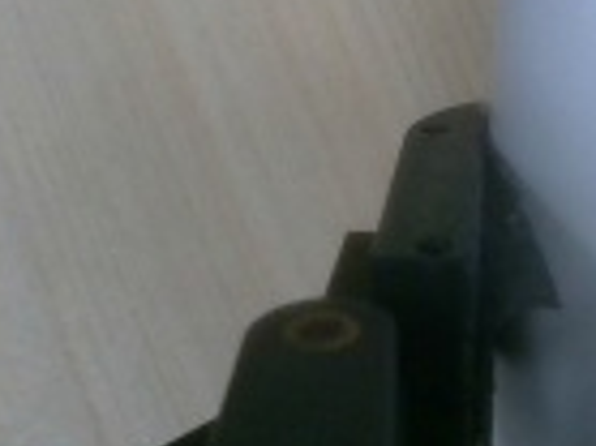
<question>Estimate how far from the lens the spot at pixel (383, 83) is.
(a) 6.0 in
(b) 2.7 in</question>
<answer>a</answer>
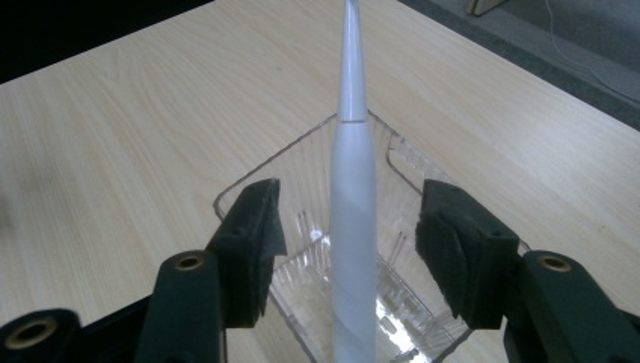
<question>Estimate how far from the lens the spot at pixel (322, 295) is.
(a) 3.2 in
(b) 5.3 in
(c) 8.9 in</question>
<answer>c</answer>
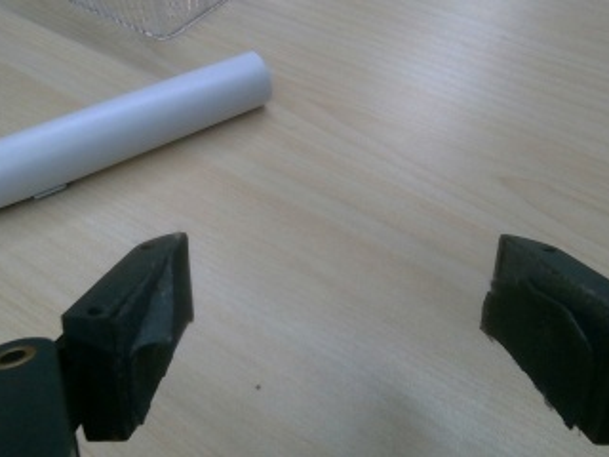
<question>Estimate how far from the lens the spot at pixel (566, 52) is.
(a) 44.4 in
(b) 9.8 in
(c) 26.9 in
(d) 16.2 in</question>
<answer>b</answer>
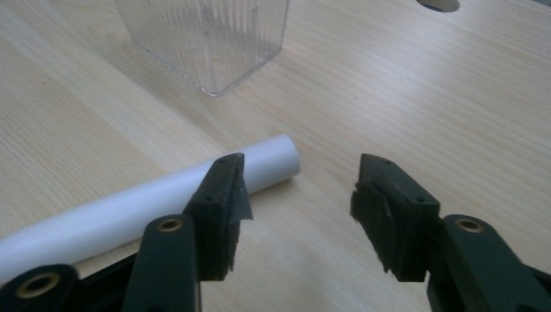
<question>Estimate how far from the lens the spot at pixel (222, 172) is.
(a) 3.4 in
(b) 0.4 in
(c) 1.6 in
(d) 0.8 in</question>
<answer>a</answer>
